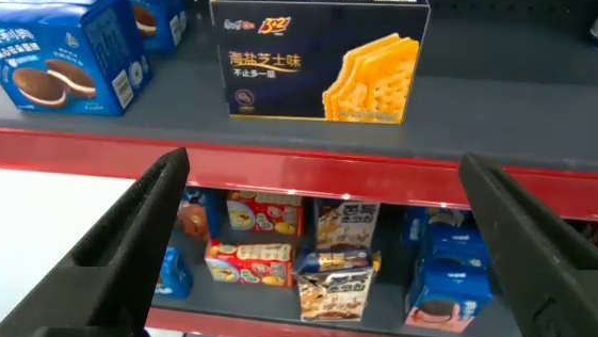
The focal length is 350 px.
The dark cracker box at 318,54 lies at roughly 27.9 cm from the camera.
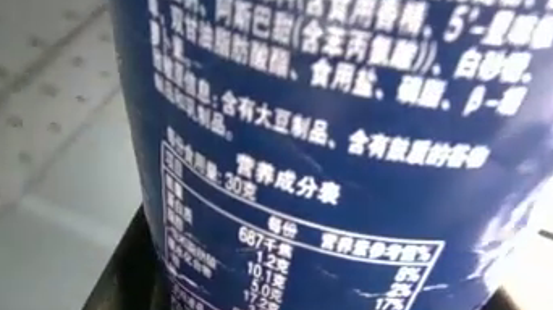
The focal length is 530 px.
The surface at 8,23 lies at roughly 20.6 cm from the camera.
